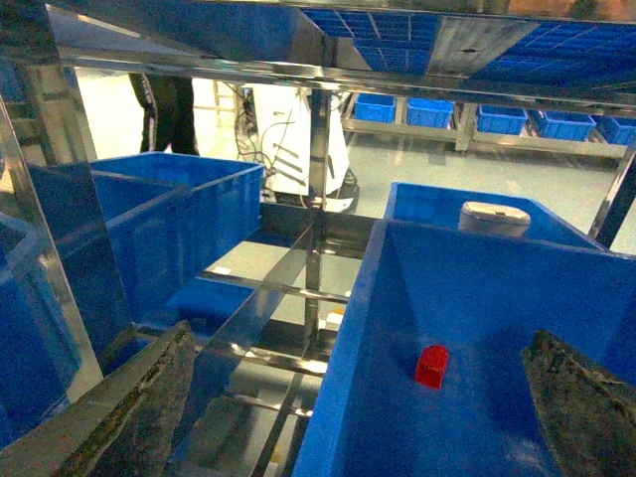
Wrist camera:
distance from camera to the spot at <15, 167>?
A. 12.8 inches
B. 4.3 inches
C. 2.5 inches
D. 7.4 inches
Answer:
D
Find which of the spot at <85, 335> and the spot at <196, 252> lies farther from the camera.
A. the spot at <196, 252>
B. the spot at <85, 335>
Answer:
A
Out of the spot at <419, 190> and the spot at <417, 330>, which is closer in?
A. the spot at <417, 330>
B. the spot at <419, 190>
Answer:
A
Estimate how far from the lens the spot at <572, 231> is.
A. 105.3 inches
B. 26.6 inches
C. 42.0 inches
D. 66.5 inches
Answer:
B
